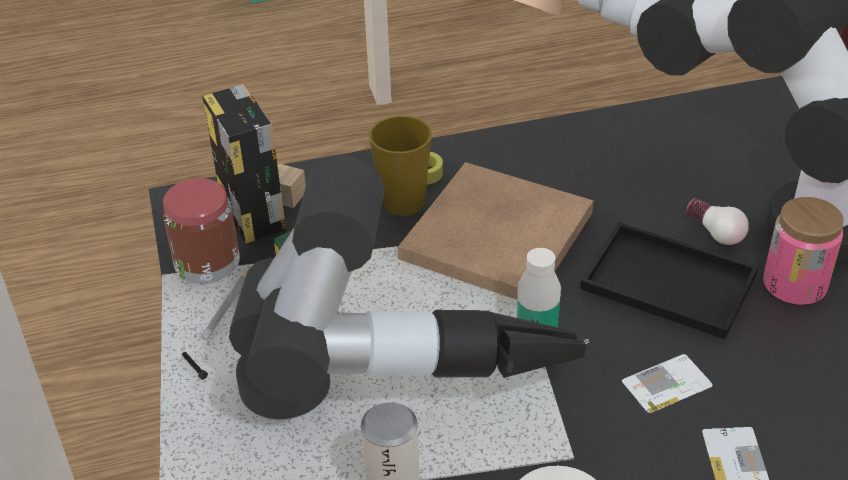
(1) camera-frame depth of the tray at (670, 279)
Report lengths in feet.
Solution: About 4.7 ft
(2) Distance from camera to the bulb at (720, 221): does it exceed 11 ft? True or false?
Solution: False
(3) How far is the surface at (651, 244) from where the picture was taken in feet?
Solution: About 4.8 ft
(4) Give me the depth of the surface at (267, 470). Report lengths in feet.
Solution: About 4.0 ft
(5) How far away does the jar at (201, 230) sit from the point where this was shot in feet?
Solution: About 4.5 ft
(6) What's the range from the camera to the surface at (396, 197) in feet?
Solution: About 4.9 ft
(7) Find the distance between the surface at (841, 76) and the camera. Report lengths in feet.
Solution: About 4.4 ft
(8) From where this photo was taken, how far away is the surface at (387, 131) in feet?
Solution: About 5.0 ft
